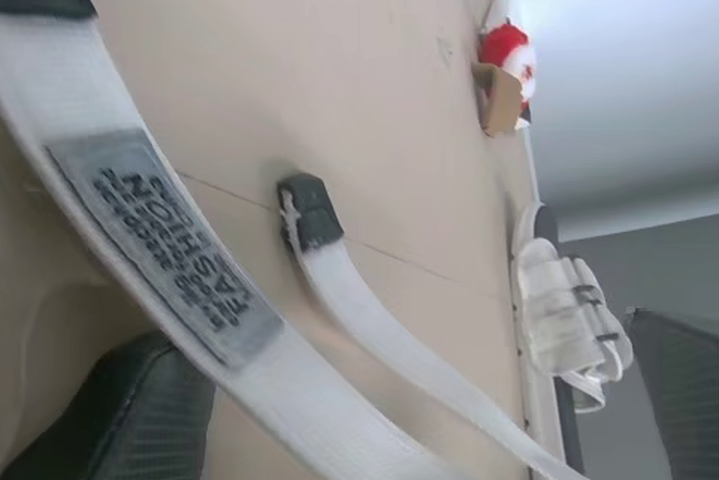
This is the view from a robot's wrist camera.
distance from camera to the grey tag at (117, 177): 3.0 in.
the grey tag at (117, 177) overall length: 1.4 in.
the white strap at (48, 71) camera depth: 3.0 in.
